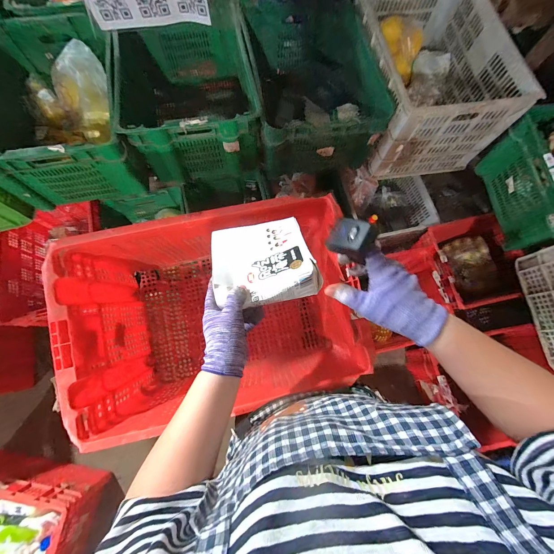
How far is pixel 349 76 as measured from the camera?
102.3 centimetres

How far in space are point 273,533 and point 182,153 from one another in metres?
0.907

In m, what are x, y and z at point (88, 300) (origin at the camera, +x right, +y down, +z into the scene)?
(-0.416, 0.052, 0.573)

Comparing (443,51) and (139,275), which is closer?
(139,275)

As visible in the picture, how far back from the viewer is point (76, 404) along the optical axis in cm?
47.3

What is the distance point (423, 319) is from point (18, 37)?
1.425 meters

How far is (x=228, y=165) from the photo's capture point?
1.307m

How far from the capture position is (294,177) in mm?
1289

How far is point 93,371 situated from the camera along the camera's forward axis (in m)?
0.528

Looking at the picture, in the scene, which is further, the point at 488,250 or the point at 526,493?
the point at 488,250

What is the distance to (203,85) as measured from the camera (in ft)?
3.456

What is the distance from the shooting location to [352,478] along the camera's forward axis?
0.213m

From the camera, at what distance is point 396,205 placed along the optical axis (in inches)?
55.47

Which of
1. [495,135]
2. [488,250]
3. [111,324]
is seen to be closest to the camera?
[111,324]

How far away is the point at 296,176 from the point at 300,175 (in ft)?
0.071

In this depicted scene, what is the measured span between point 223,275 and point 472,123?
0.896 meters

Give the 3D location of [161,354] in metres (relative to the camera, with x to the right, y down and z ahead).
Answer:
(-0.350, 0.236, 0.786)

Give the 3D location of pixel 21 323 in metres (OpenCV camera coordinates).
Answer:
(-1.109, 0.203, 1.124)

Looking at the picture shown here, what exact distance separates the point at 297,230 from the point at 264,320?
0.408 m

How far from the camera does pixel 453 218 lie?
1.628 m

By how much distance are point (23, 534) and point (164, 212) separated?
1.357 metres

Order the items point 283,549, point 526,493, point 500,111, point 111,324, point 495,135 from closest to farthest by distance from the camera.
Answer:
point 283,549, point 526,493, point 111,324, point 500,111, point 495,135

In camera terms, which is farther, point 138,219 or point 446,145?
point 138,219
